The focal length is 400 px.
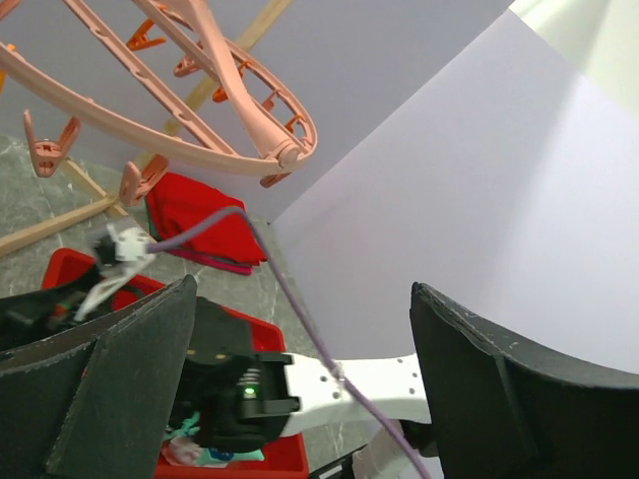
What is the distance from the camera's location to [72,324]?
29.0 centimetres

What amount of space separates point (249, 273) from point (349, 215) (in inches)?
13.09

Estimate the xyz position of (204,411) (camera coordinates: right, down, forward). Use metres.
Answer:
(-0.097, 0.146, 0.333)

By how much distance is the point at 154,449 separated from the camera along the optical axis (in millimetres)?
112

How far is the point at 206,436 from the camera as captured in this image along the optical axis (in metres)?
0.33

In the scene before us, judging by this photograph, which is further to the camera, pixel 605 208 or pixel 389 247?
pixel 389 247

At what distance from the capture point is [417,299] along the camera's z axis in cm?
14.0

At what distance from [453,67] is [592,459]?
3.743 ft

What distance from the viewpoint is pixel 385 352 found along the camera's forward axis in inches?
39.41

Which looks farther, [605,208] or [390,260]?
[390,260]

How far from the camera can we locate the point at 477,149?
975 mm

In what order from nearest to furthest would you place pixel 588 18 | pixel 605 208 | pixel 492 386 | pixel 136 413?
pixel 492 386 < pixel 136 413 < pixel 605 208 < pixel 588 18

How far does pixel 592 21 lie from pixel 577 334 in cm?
72.1

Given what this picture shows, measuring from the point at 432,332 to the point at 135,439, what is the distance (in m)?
0.09

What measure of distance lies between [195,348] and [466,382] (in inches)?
8.69

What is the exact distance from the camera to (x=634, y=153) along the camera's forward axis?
2.657 ft

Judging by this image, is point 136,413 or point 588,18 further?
point 588,18

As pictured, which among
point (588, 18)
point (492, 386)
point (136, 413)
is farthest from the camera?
point (588, 18)

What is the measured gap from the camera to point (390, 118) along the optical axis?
3.660ft

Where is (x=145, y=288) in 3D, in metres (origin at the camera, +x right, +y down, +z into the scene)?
(-0.279, 0.079, 0.636)

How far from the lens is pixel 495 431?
7.8 centimetres

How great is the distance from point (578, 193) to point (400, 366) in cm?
67.8

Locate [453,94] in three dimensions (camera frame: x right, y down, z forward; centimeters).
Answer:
(34.8, -37.5, 102.9)
